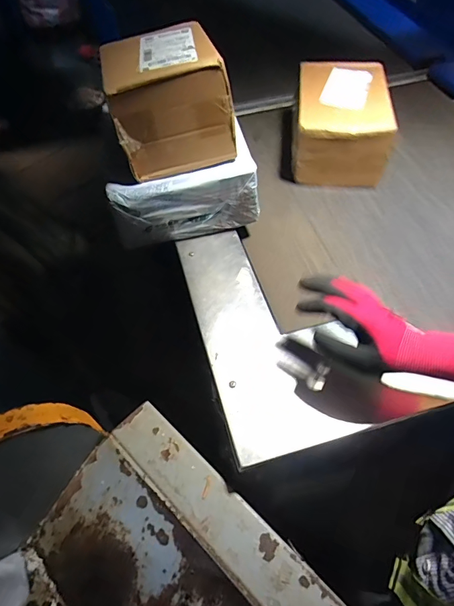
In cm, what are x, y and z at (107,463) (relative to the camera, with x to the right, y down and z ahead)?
(-15.8, 21.1, 51.9)

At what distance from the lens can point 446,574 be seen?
0.393 metres

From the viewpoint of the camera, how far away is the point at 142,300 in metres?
1.532

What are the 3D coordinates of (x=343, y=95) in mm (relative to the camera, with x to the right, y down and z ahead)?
(231, -412, 784)

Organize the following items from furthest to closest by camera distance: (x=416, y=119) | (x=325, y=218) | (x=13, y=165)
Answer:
1. (x=13, y=165)
2. (x=416, y=119)
3. (x=325, y=218)

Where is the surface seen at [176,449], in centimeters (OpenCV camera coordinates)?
(-6.6, 19.2, 51.8)

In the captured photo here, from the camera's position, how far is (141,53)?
0.545m

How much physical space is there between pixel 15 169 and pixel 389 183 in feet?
6.196

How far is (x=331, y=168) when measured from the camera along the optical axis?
0.750 meters

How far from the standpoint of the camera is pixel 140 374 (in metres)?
1.660

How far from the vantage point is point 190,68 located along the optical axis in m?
0.484

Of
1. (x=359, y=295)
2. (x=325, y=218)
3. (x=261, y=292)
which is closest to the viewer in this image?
(x=359, y=295)

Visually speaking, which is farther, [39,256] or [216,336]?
[39,256]

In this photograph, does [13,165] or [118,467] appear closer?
[118,467]

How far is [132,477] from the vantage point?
502 mm

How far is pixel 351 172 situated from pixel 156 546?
0.687 m

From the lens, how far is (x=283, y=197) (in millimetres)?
754

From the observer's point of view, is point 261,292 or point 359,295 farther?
point 261,292

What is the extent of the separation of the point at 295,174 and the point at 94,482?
2.078 ft

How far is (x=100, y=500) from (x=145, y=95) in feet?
1.723

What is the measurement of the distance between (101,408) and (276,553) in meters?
1.024

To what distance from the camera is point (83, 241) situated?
1316mm

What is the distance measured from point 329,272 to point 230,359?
25.1 cm
